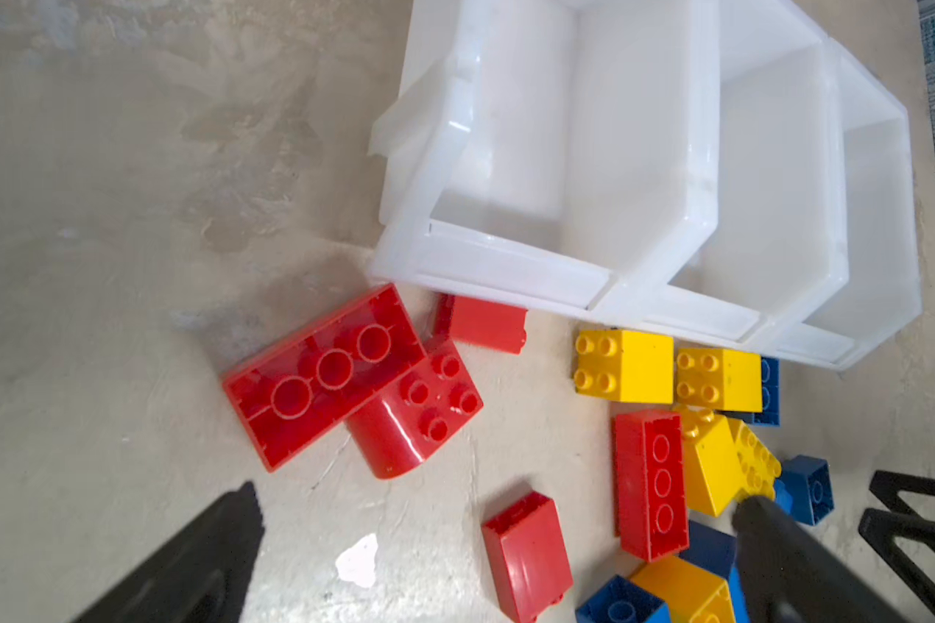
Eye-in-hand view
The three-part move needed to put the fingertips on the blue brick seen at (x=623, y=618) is 5.8cm right, 17.2cm down and 7.5cm forward.
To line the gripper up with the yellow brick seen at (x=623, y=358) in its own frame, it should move 5.7cm right and 6.3cm down.
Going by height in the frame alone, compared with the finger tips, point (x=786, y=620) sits lower.
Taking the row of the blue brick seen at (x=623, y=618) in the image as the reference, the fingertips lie above it.
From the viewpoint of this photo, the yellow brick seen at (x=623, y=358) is 23.5cm away.
